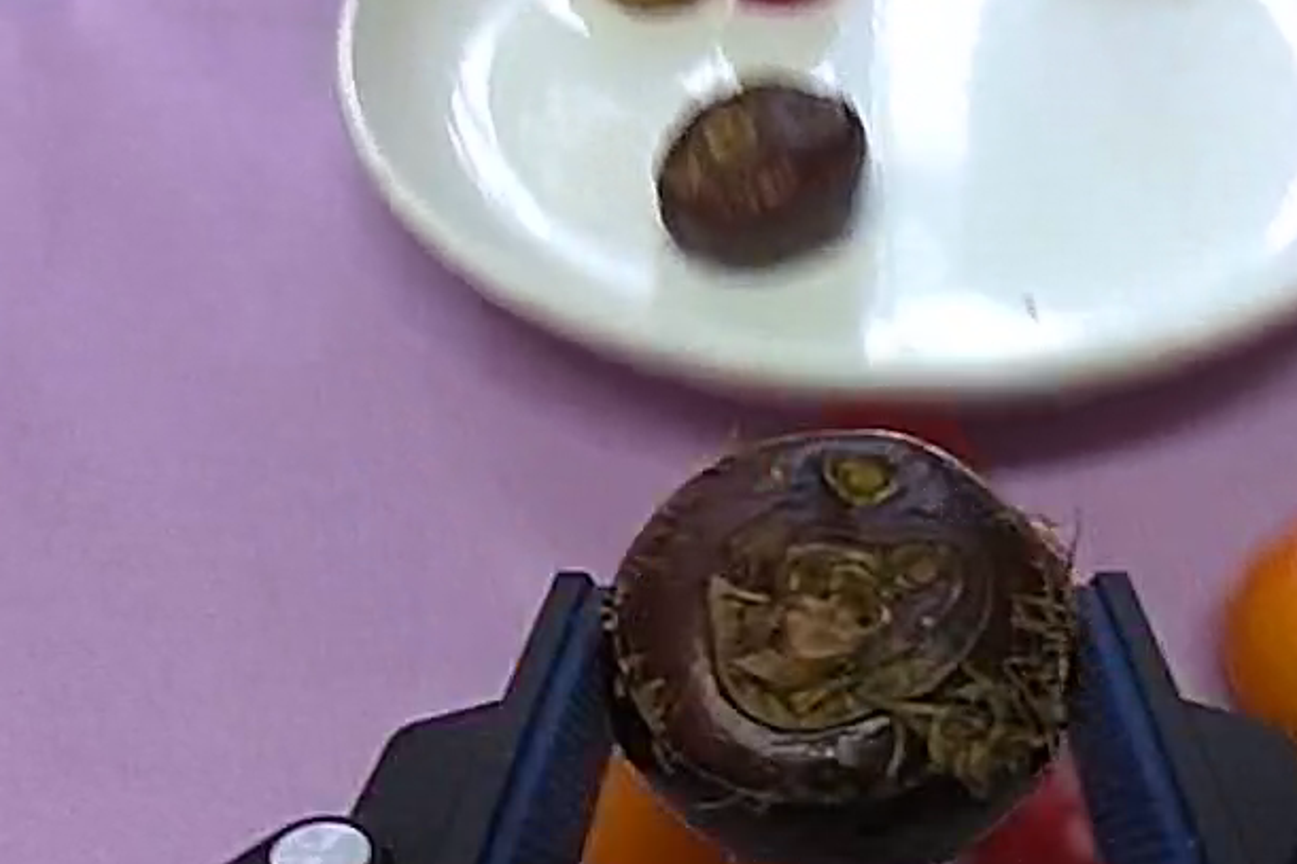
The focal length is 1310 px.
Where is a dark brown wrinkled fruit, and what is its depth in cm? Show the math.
Position in the image: (837, 631)
Edge pixels: (612, 652), (1075, 652)
Size in pixels = 1075 − 612 = 463 px
Real size ≈ 4.0 cm
Distance = focal length × real size / size in pixels = 1310 × 4.0 / 463 = 11.3 cm
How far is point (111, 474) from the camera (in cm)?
23.5
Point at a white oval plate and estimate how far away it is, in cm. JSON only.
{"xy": [1132, 151], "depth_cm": 29.1}
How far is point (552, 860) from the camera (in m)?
0.091
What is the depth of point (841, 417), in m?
0.221
